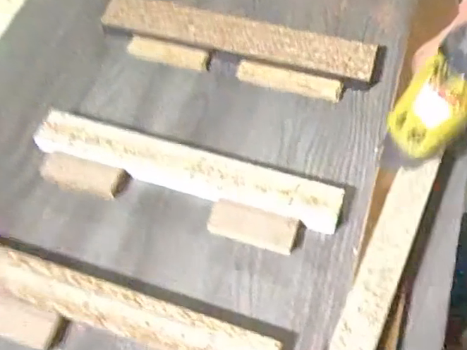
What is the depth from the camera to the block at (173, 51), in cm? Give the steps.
Opposite edges: (128, 44), (208, 62)
Real size parallel to the image plane ≈ 9.4 cm
Size in pixels = √((208 - 128)² + (62 - 44)²) = 82 px
Focal length ≈ 500 px
Distance = focal length · real size / size in pixels = 500 · 9.4 / 82 = 57.3 cm
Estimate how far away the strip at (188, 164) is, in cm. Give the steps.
Opposite edges: (36, 129), (340, 212)
Real size parallel to the image plane ≈ 31.3 cm
Size in pixels = √((340 - 36)² + (212 - 129)²) = 315 px
Distance = focal length · real size / size in pixels = 500 · 31.3 / 315 = 49.7 cm
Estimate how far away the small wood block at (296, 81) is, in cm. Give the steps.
Opposite edges: (236, 69), (342, 93)
Real size parallel to the image plane ≈ 11.8 cm
Size in pixels = √((342 - 236)² + (93 - 69)²) = 109 px
Distance = focal length · real size / size in pixels = 500 · 11.8 / 109 = 54.1 cm
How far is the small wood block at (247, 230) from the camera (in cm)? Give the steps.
Opposite edges: (210, 213), (296, 238)
Real size parallel to the image plane ≈ 8.4 cm
Size in pixels = √((296 - 210)² + (238 - 213)²) = 90 px
Distance = focal length · real size / size in pixels = 500 · 8.4 / 90 = 46.7 cm
